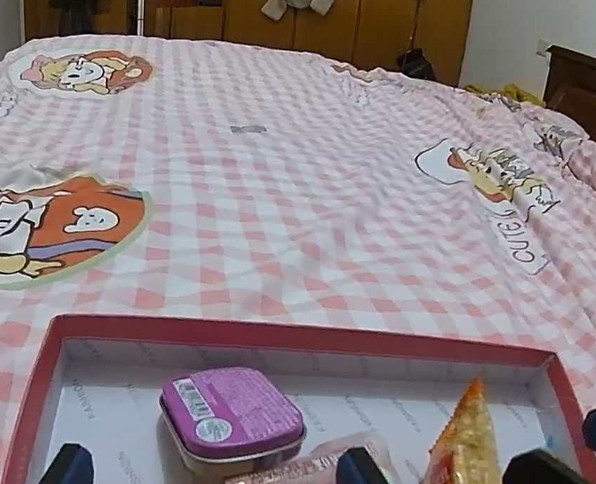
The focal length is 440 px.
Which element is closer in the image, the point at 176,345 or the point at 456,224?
the point at 176,345

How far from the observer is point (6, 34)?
2.23 m

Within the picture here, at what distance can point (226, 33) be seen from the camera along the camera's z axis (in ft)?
7.97

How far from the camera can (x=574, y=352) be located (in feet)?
1.03

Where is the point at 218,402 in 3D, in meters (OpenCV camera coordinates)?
(-0.029, 0.059, 0.151)

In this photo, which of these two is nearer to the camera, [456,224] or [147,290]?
[147,290]

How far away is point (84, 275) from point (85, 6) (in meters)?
2.91

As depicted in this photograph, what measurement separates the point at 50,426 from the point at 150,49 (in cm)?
95.2

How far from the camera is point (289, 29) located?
2.48 metres

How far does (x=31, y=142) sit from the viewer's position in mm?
499

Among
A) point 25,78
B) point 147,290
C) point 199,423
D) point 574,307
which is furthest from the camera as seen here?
point 25,78

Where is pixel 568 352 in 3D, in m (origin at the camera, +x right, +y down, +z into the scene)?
(0.225, 0.073, 0.297)

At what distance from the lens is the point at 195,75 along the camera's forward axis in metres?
0.81

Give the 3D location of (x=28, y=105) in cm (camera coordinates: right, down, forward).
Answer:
(-43.6, -26.1, 61.5)

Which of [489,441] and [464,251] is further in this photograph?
[464,251]

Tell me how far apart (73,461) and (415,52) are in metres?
2.99

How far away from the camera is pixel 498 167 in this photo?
2.336ft

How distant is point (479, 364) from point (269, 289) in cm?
13.4

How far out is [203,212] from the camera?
1.183ft

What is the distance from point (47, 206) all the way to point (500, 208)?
581mm

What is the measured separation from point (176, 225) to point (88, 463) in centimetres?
25.1

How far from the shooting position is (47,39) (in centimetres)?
88.6

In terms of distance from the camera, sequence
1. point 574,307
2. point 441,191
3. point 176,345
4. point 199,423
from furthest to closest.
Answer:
point 441,191 > point 574,307 > point 176,345 > point 199,423
